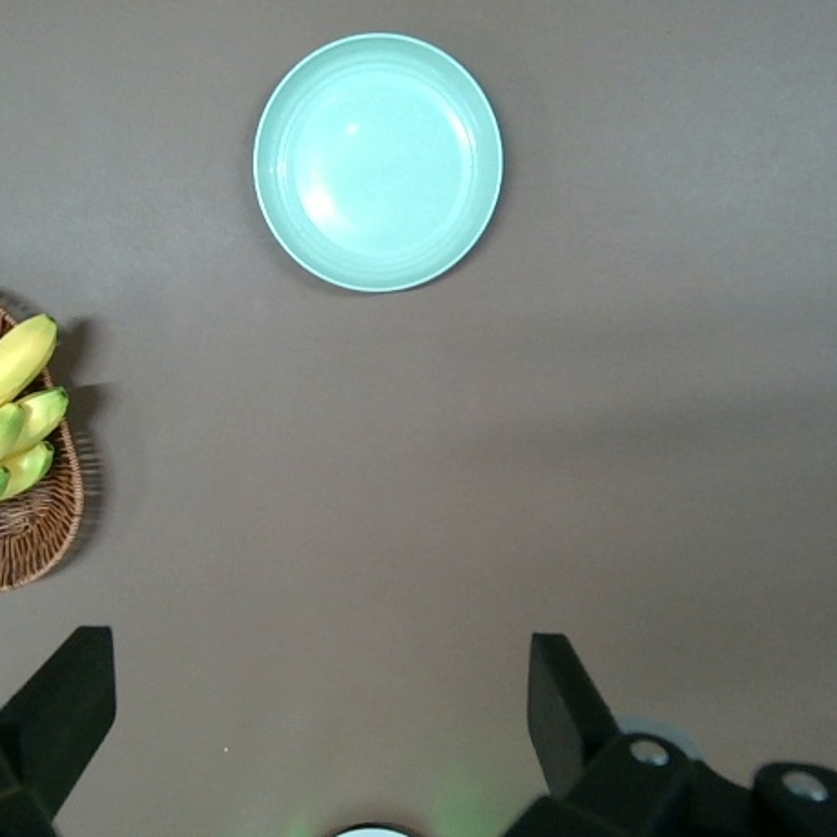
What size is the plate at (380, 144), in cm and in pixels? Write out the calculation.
True size: about 19.8 cm
Opposite edges: (378, 33), (378, 290)
Apparent size = 290 - 33 = 257 px
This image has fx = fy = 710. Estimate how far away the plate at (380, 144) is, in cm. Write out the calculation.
Distance from the camera = focal length * true size / apparent size = 710 * 19.8 / 257 = 54.7 cm
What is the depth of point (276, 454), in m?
0.633
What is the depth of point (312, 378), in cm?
61.9
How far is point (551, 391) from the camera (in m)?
0.617
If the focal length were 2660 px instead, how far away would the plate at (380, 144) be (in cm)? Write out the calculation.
Distance from the camera = focal length * true size / apparent size = 2660 * 19.8 / 257 = 204.9 cm
